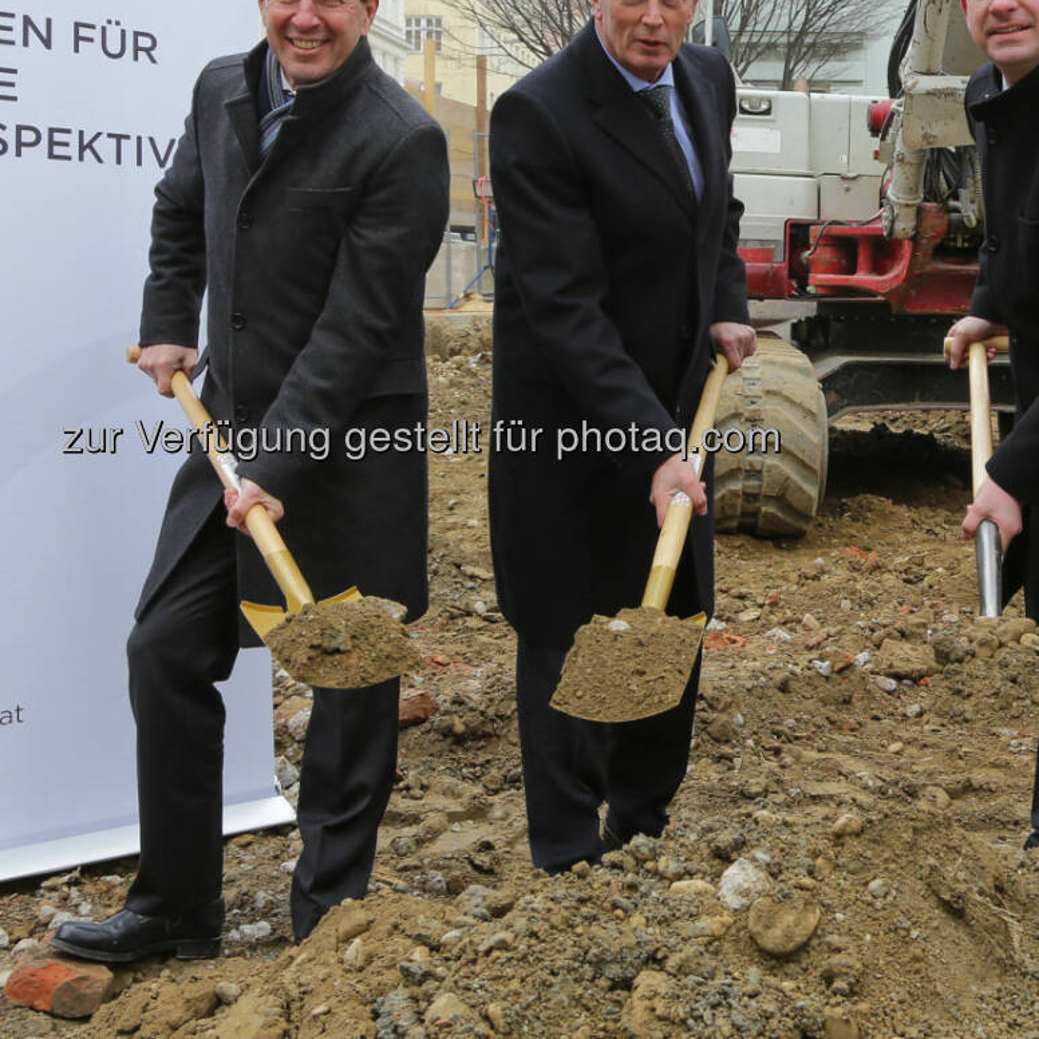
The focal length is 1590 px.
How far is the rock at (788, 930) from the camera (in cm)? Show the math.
Endpoints: (747, 921), (819, 921)
Real size ≈ 10.7 cm
Size in the image = 819 − 747 = 72 px
Depth = focal length × real size / size in the image = 1590 × 10.7 / 72 = 236.3 cm
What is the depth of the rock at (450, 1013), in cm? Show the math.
Endpoints: (424, 1014), (476, 1014)
Real size ≈ 7.6 cm
Size in the image = 476 − 424 = 52 px
Depth = focal length × real size / size in the image = 1590 × 7.6 / 52 = 232.4 cm
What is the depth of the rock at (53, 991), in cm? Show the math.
Endpoints: (7, 978), (109, 997)
Real size ≈ 19.4 cm
Size in the image = √((109 − 7)² + (997 − 978)²) = 104 px
Depth = focal length × real size / size in the image = 1590 × 19.4 / 104 = 296.6 cm
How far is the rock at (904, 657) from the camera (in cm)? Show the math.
Endpoints: (871, 654), (939, 666)
Real size ≈ 22.6 cm
Size in the image = √((939 − 871)² + (666 − 654)²) = 69 px
Depth = focal length × real size / size in the image = 1590 × 22.6 / 69 = 520.8 cm
